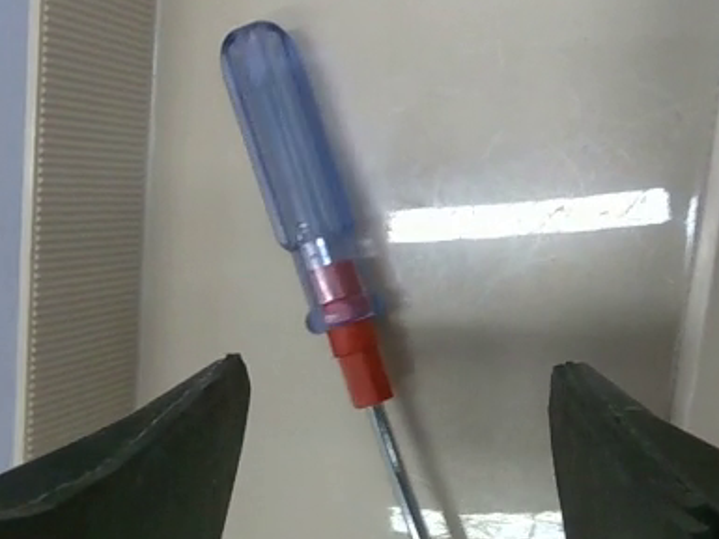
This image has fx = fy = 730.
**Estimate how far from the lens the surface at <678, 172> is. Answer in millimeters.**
Looks like 157 millimeters.

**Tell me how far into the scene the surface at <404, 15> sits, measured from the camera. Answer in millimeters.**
About 185 millimeters.

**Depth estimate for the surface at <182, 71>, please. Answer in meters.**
The surface at <182, 71> sits about 0.219 meters away.

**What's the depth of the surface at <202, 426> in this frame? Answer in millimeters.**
I'd say 121 millimeters.

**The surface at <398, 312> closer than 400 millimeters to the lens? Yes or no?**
yes

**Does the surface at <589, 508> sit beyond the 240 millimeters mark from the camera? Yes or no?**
no

